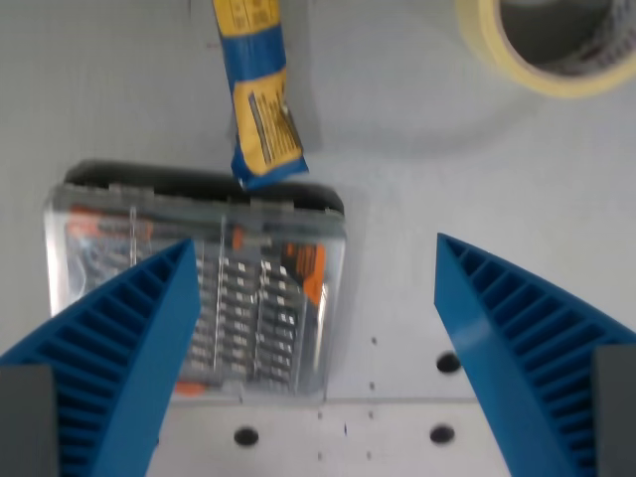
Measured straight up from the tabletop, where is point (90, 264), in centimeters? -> It's 2cm up.
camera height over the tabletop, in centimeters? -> It's 34cm up.
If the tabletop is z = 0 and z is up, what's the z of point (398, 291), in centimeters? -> It's 0cm up.
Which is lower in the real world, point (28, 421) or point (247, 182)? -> It's point (247, 182).
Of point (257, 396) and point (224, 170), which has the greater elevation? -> It's point (257, 396).
